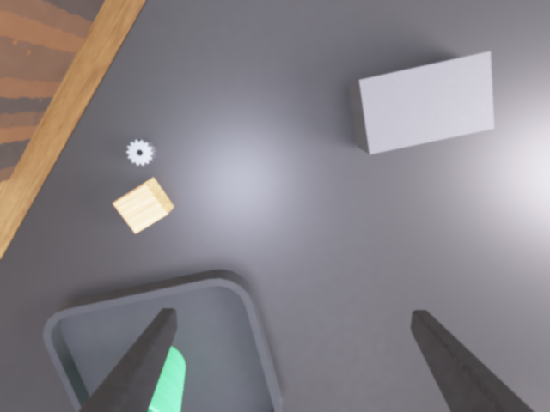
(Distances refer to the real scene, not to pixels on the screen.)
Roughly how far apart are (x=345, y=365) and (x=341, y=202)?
6.77 inches

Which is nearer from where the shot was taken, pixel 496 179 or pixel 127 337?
pixel 496 179

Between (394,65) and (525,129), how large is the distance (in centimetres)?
12.5

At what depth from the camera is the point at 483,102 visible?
0.878ft

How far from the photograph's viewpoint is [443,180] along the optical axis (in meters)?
0.325

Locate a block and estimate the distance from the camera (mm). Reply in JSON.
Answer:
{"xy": [143, 205], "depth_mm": 303}

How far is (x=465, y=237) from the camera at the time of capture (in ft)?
1.116

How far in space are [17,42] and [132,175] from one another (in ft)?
1.903

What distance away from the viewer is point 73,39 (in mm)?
845

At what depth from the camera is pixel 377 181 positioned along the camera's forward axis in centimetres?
32.5

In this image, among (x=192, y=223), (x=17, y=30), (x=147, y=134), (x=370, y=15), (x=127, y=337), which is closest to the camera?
(x=370, y=15)

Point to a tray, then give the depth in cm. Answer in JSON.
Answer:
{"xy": [198, 340], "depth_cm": 36.5}

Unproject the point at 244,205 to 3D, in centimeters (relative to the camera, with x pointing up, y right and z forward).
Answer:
(0.0, -2.7, 33.1)

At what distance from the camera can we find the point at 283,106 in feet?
1.008

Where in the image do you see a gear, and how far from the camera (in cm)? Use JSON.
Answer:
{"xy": [142, 151], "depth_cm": 31.7}

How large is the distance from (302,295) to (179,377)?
0.136 meters

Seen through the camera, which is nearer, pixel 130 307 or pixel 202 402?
pixel 130 307

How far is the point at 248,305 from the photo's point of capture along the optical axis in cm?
33.6

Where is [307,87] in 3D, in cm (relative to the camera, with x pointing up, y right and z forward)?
(9.7, 2.6, 30.3)

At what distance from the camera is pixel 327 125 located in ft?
1.023
